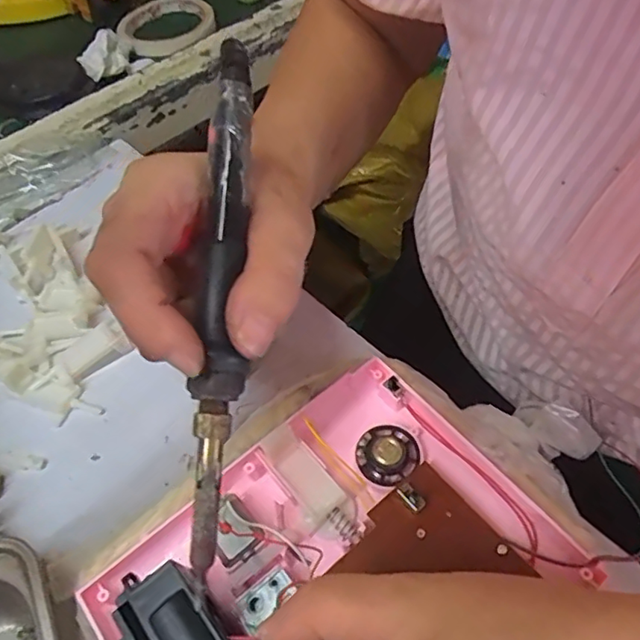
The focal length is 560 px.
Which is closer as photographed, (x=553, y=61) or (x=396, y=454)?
(x=553, y=61)

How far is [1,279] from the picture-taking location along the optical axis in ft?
1.24

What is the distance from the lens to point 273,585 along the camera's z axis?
8.64 inches

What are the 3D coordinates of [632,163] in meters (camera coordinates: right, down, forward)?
(0.121, -0.060, 0.216)

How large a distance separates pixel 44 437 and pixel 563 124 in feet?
0.98

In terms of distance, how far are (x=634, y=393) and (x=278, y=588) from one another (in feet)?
0.58

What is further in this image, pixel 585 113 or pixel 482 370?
pixel 482 370

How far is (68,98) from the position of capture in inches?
18.80

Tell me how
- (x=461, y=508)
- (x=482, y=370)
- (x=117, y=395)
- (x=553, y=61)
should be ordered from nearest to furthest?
(x=553, y=61) → (x=461, y=508) → (x=117, y=395) → (x=482, y=370)

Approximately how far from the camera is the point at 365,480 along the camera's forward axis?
0.24m

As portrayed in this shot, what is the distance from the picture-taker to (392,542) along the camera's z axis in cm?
22.8

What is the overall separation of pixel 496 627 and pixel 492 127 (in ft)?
0.62

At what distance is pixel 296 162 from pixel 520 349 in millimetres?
158

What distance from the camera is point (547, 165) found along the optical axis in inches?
9.07

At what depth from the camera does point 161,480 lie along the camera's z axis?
0.944ft

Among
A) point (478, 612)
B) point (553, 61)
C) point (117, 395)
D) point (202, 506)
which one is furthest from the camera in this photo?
point (117, 395)

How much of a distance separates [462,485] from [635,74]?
175mm

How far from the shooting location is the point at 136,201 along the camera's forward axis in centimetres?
18.2

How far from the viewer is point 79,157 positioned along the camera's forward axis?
43.7 centimetres

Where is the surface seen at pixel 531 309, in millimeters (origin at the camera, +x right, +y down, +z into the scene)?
(104, -5, 274)

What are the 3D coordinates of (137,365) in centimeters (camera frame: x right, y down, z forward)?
(-10.8, 2.7, 33.1)

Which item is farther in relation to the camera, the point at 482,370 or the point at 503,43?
the point at 482,370

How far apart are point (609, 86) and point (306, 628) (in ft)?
0.71
